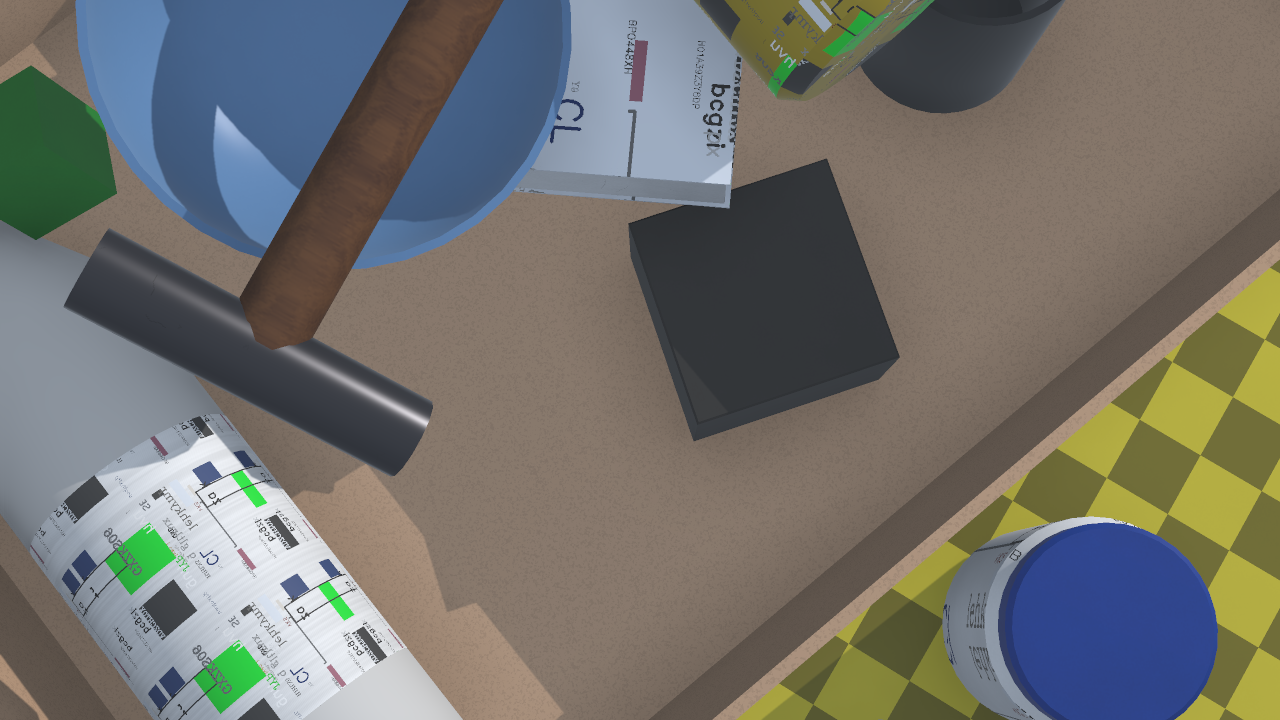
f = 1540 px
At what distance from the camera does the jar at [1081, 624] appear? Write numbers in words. Fifty-two centimetres.
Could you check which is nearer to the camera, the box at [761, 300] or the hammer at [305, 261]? The hammer.
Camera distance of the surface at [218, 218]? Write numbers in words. Fifty-one centimetres.
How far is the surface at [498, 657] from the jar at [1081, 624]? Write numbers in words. Twenty-three centimetres.
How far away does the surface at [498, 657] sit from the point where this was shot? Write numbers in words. Sixty-two centimetres.
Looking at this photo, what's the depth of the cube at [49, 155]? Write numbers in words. Fifty-six centimetres.
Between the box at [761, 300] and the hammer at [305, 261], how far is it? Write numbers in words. Nineteen centimetres.
